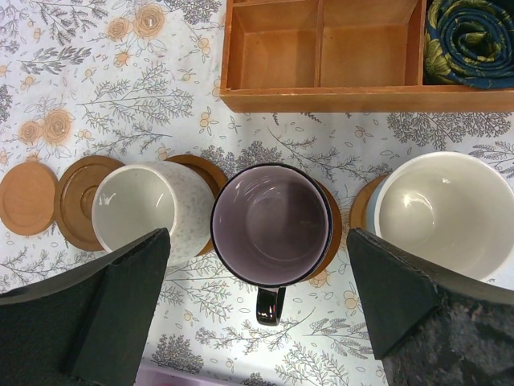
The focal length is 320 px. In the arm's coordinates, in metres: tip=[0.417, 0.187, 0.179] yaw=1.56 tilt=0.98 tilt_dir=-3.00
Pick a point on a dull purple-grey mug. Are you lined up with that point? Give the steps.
Dull purple-grey mug: at (271, 216)
Spot straight below the gripper: (297, 230)
Offset right in the picture ≈ -0.025 m
Offset up in the picture ≈ 0.014 m
Picture right, in the arm's axes = (cos(yaw), sin(yaw)) = (cos(1.56), sin(1.56)) = (0.011, 1.000)
Picture up, in the arm's axes = (-sin(yaw), cos(yaw)) = (-1.000, 0.011)
Move = offset right · picture right + offset up · picture up = -0.025 · (0.011, 1.000) + 0.014 · (-1.000, 0.011) = (-0.014, -0.025) m
Target = tip + move = (0.417, 0.187) + (-0.014, -0.025) = (0.403, 0.162) m
Distance to move = √((-0.014)² + (-0.025)²) = 0.029 m
Lined up (within 0.02 m)? 0.029 ≥ 0.02, so no
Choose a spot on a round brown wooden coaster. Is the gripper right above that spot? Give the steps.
Round brown wooden coaster: at (77, 185)
Spot straight below the gripper: (297, 230)
Offset right in the picture ≈ -0.254 m
Offset up in the picture ≈ 0.052 m
Picture right, in the arm's axes = (cos(yaw), sin(yaw)) = (cos(1.56), sin(1.56)) = (0.011, 1.000)
Picture up, in the arm's axes = (-sin(yaw), cos(yaw)) = (-1.000, 0.011)
Move = offset right · picture right + offset up · picture up = -0.254 · (0.011, 1.000) + 0.052 · (-1.000, 0.011) = (-0.055, -0.253) m
Target = tip + move = (0.417, 0.187) + (-0.055, -0.253) = (0.362, -0.066) m
Distance to move = √((-0.055)² + (-0.253)²) = 0.259 m
Lined up (within 0.02 m)? 0.259 ≥ 0.02, so no
